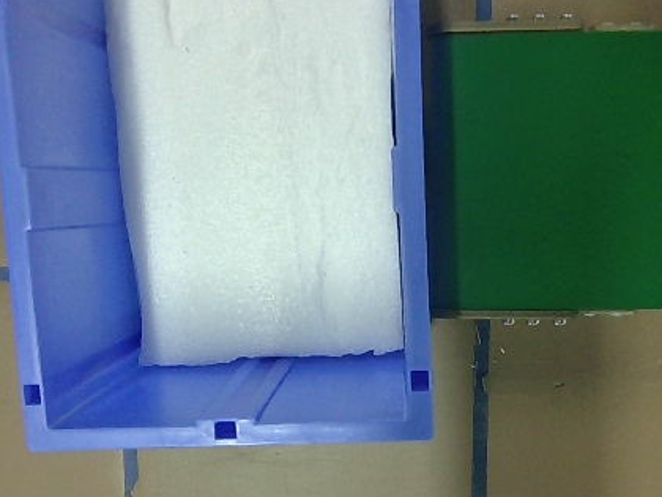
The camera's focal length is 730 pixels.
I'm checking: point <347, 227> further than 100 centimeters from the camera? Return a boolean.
False
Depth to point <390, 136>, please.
0.436 meters
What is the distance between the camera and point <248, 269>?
0.448 meters
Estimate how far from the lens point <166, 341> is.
0.457 meters
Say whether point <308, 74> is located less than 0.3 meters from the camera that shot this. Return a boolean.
False
